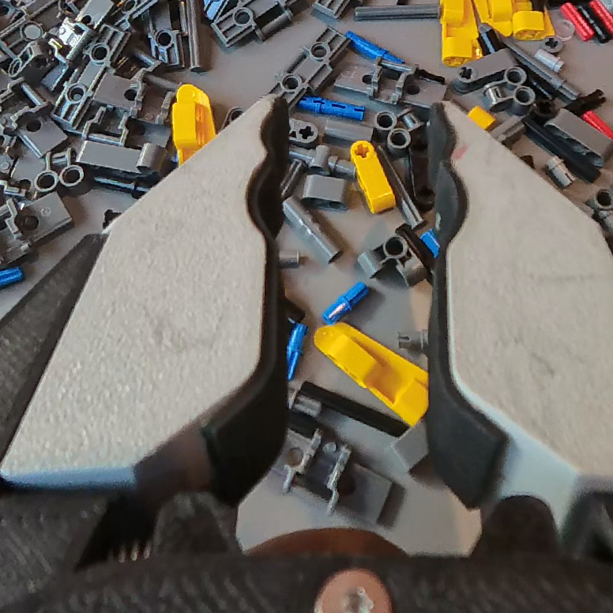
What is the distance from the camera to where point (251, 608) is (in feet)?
0.187

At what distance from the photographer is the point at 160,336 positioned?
0.082m

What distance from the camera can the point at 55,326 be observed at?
8.4 centimetres

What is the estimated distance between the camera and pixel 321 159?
0.201 m
